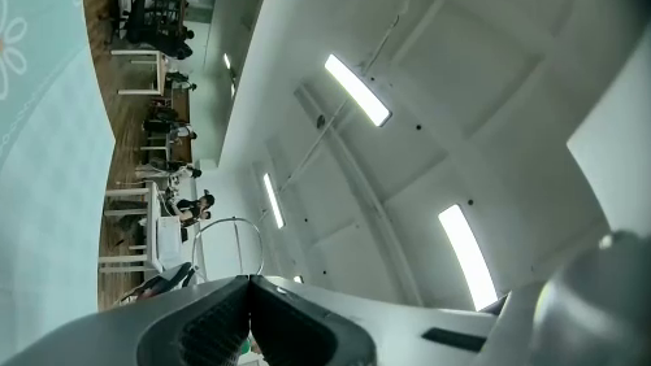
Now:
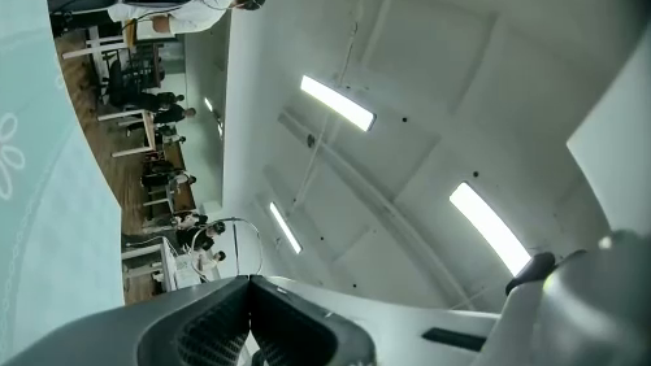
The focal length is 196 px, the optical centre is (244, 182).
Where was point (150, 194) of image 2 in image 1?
[149, 139]
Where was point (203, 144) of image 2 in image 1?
[212, 99]
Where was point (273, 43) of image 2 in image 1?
[308, 14]
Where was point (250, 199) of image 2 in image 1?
[246, 165]
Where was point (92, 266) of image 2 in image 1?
[75, 188]
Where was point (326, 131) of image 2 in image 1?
[338, 116]
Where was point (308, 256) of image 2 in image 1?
[288, 233]
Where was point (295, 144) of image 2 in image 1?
[304, 122]
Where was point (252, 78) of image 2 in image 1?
[278, 44]
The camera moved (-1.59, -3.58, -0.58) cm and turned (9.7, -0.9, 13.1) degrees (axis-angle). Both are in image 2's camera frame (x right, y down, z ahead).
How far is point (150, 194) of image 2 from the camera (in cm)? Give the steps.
Same point in image 1: (149, 139)
Lens distortion: too large to triangulate
Depth ≈ 547.4 cm
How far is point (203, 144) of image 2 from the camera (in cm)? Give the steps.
Same point in image 1: (212, 99)
Lens distortion: small
Without the rotation = (212, 99) rotated by (-9.7, 0.9, -13.1) degrees = (203, 144)
Parallax in x = 203 - 203 = 0 px, too small to triangulate
Depth ≈ 582.0 cm
